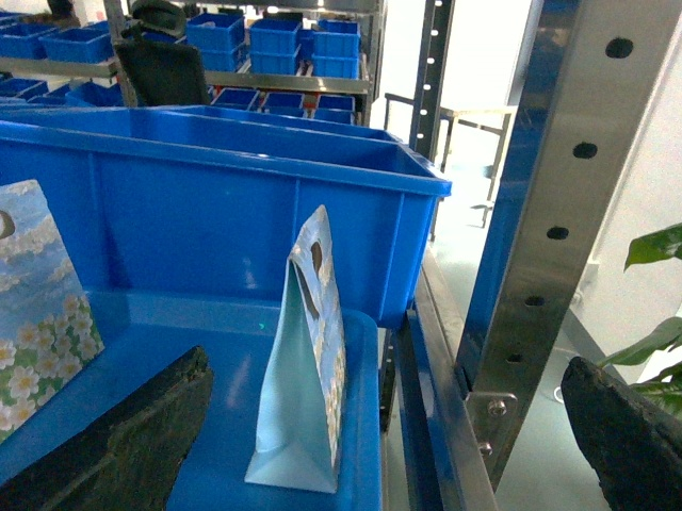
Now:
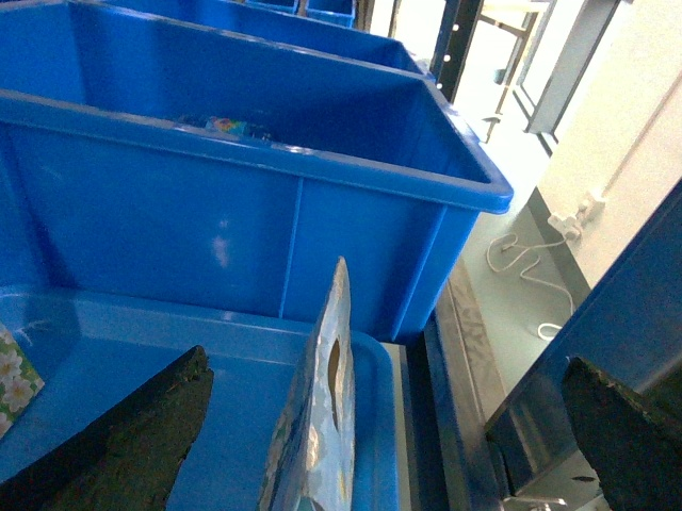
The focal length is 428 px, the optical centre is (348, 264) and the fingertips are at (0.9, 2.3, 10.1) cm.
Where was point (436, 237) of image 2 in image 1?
[400, 219]
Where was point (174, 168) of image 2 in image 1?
[204, 179]
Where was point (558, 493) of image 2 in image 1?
[509, 387]
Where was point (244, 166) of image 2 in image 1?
[254, 172]
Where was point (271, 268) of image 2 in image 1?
[279, 258]
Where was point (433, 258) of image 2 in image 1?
[402, 239]
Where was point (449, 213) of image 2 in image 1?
[408, 200]
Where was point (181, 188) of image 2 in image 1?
[210, 196]
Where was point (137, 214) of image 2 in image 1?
[179, 219]
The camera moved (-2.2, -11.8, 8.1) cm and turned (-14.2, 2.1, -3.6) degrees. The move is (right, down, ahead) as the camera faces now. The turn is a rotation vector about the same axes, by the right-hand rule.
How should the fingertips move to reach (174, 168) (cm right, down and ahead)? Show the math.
Same point in image 1: (204, 179)
Lens distortion: small
Without the rotation = (204, 179) rotated by (14.2, -2.1, 3.6) degrees = (182, 48)
Disparity in y = 48 - 168 = -120 px
Pixels from centre = 48 - 264 = -216 px
Depth = (focal length * move down - pixels from centre * move ahead) / disparity = (428 * (-11.8) - (-216) * 8.1) / (-120) = (-5050.4 - (-1749.6)) / (-120) = -3300.8 / (-120) = 27.5 cm
Right of the camera = (x - centre x) * depth / focal length = (174 - 348) * 27.5 / 428 = -11.2 cm
Down from the camera = (y - centre y) * depth / focal length = (168 - 264) * 27.5 / 428 = -6.2 cm
From the fingertips = (right, down, depth) - fingertips = (-11.2, -6.2, 27.5) - (0.9, 2.3, 10.1) = (-12.1, -8.5, 17.4) cm
Between the fingers? no
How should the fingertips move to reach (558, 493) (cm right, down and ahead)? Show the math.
Same point in image 1: (509, 387)
Lens distortion: small
Without the rotation = (509, 387) rotated by (14.2, -2.1, 3.6) degrees = (481, 286)
Disparity in y = 286 - 493 = -207 px
Pixels from centre = 286 - 264 = 22 px
Depth = (focal length * move down - pixels from centre * move ahead) / disparity = (428 * (-11.8) - 22 * 8.1) / (-207) = (-5050.4 - 178.2) / (-207) = -5228.6 / (-207) = 25.3 cm
Right of the camera: about 12.6 cm
Down from the camera: about 13.7 cm
From the fingertips = (right, down, depth) - fingertips = (12.6, 13.7, 25.3) - (0.9, 2.3, 10.1) = (11.7, 11.4, 15.2) cm
Between the fingers? no
